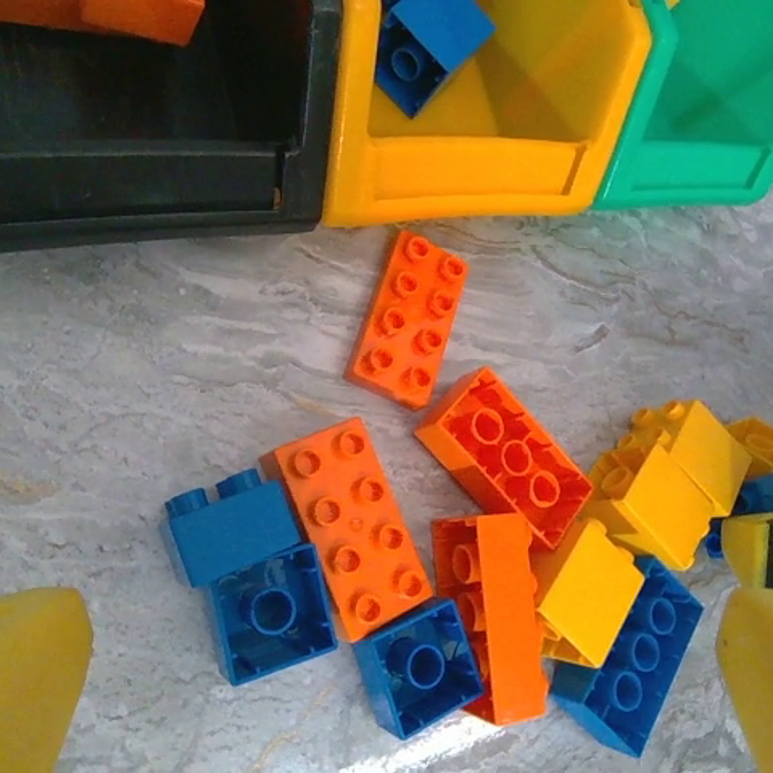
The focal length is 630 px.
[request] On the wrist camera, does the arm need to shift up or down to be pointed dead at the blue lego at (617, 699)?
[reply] down
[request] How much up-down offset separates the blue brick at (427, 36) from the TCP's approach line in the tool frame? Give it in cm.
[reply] 8.9 up
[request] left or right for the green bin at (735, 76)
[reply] right
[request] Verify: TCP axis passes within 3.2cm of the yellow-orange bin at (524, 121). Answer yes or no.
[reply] no
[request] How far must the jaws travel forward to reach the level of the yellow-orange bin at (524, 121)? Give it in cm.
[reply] 22.7
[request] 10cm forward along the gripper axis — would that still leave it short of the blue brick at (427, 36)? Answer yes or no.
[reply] yes
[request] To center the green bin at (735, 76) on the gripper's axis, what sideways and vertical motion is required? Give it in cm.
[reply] 16.4 right, 7.7 up
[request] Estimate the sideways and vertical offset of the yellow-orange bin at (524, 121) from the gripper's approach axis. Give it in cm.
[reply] 5.2 right, 5.8 up
